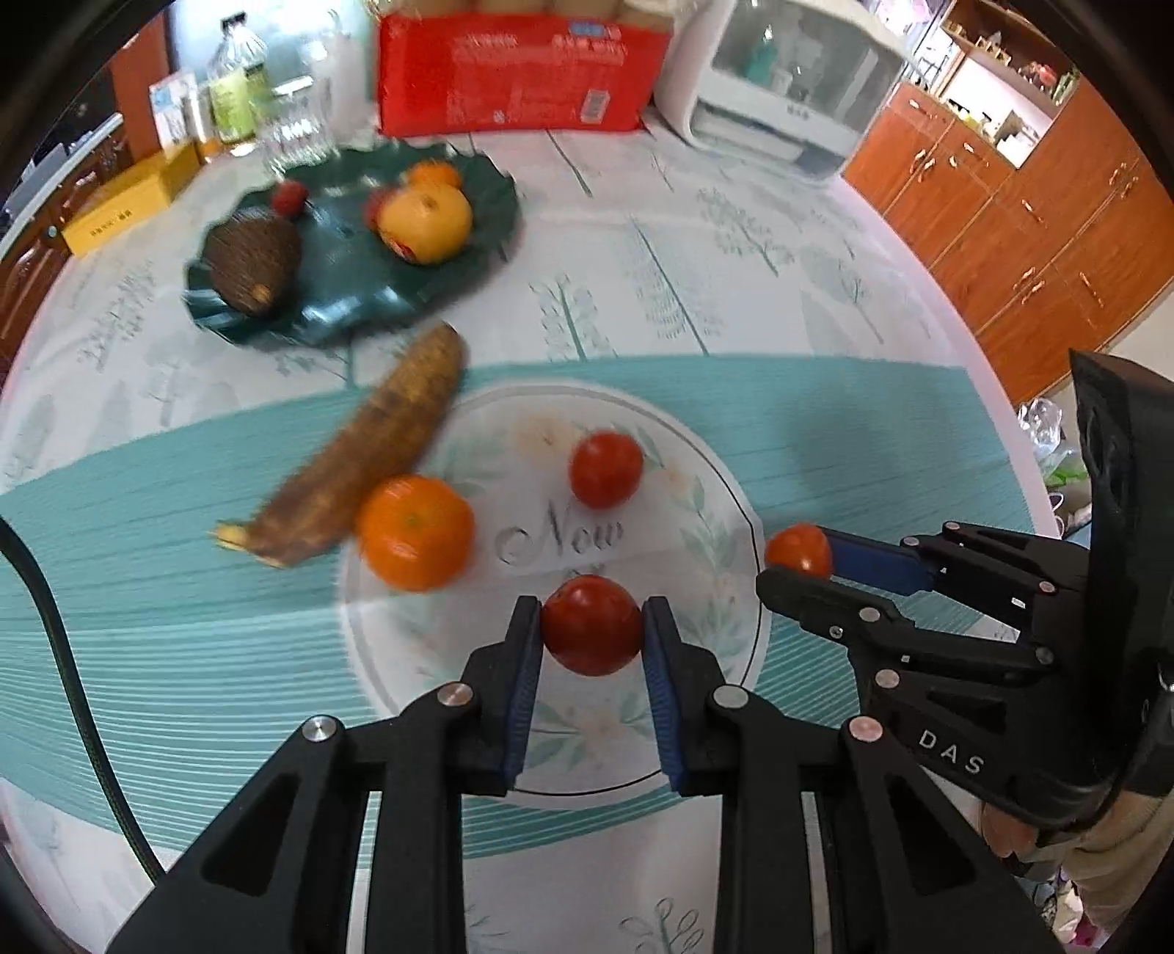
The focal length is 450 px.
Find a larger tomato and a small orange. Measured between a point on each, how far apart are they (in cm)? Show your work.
Larger tomato: pixel (593, 627), depth: about 11.0 cm
Small orange: pixel (413, 528), depth: about 15.4 cm
Offset in the image plane: about 6.7 cm
Depth offset = 15.4 - 11.0 = 4.4 cm
Straight-line distance = sqrt(offset in the image plane^2 + depth offset^2) = sqrt(6.7^2 + 4.4^2) = 8.0 cm
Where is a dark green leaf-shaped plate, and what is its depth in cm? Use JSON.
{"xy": [352, 279], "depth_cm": 22.8}
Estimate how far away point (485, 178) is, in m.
0.268
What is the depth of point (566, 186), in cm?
31.5
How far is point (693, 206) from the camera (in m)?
0.341
